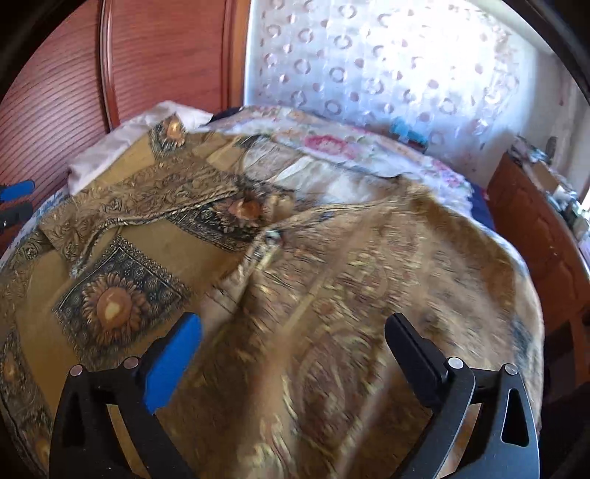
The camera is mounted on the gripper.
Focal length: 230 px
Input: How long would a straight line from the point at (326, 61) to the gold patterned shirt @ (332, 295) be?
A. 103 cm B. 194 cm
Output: B
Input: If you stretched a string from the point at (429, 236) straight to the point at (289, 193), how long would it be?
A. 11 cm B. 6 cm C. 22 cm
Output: A
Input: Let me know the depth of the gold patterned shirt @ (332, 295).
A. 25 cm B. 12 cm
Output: B
